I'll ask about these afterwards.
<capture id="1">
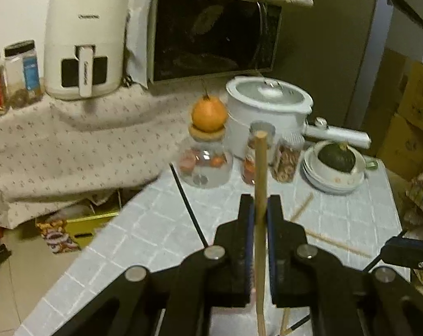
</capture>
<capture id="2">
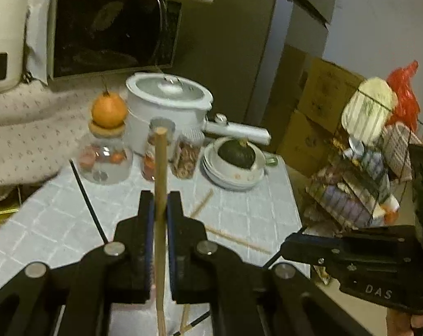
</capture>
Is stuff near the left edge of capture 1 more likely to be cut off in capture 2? yes
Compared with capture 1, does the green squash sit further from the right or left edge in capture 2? right
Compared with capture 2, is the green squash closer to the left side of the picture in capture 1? no
